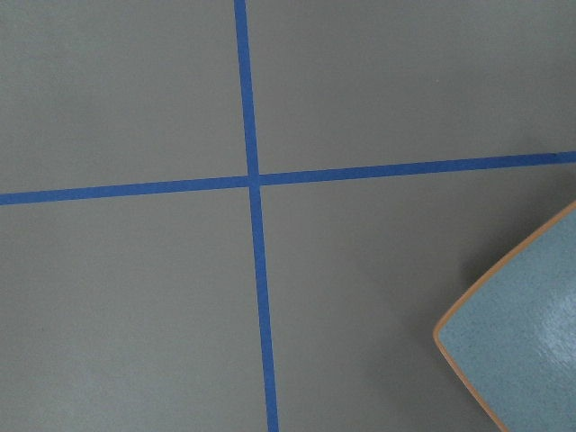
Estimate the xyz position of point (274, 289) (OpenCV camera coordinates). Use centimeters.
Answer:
(-1.2, 6.6, 38.3)

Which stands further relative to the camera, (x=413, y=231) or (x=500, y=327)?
(x=413, y=231)

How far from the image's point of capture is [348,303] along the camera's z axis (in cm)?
38.2

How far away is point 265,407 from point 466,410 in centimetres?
18.7

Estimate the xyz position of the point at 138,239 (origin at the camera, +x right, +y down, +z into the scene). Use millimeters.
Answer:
(-137, 20, 382)

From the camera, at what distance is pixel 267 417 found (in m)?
0.391

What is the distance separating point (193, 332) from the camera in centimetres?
38.7

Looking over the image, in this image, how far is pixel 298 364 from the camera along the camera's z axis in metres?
0.387

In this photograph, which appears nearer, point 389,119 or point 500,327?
point 500,327

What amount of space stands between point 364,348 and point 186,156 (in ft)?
0.786

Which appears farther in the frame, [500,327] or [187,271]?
[187,271]

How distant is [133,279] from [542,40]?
16.59 inches

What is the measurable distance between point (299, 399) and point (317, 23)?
340 mm

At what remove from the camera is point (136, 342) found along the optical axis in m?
0.388

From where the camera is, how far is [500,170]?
1.218ft

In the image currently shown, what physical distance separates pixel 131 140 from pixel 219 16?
13.4 cm

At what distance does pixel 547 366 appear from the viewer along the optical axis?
0.326 m

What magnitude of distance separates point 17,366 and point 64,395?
0.052 m

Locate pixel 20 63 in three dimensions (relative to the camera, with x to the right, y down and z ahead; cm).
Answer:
(-24.1, -13.9, 37.3)

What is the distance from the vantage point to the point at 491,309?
0.319m

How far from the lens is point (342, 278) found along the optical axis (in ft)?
1.249
